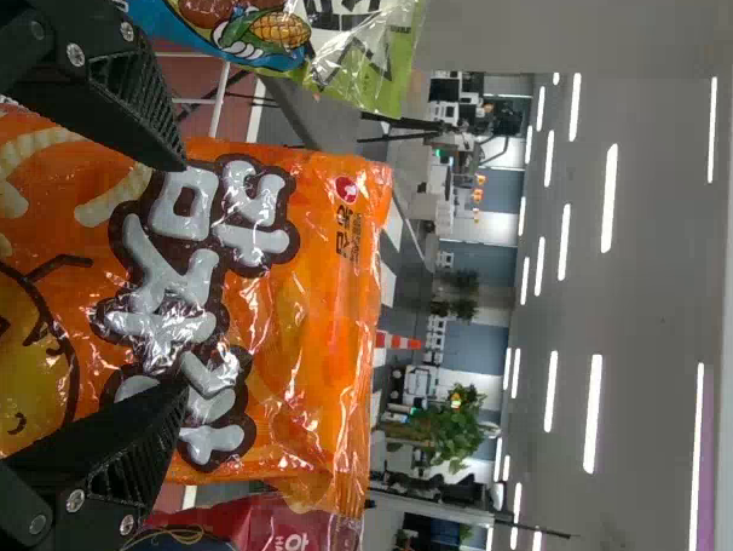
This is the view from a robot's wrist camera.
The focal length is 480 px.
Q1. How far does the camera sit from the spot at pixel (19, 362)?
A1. 15.9 centimetres

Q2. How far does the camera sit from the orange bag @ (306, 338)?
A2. 18.9 centimetres

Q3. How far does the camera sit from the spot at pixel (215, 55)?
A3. 22.6 centimetres

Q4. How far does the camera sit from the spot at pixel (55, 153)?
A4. 17.1 centimetres

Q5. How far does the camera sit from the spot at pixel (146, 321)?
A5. 17.3 centimetres

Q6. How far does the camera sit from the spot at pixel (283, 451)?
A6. 18.6 centimetres

